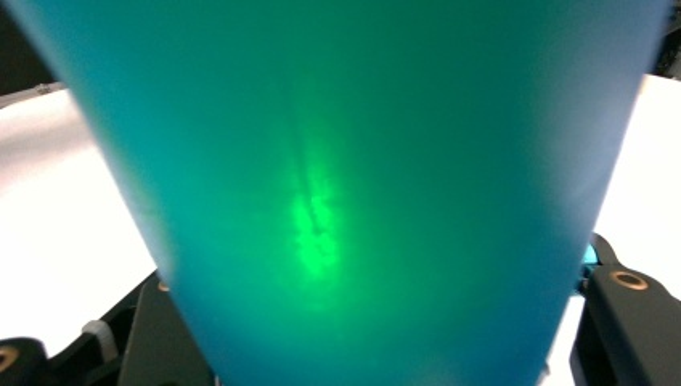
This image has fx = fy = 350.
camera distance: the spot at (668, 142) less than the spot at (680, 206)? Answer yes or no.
No.
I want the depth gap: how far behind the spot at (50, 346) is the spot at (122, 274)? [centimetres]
The spot at (122, 274) is 3.0 centimeters farther back.
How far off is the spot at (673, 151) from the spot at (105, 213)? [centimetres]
Just about 35.6 centimeters.
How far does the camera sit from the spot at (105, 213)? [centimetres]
Its depth is about 23.0 centimeters.
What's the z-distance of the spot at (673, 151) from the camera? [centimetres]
Close to 20.6 centimeters.
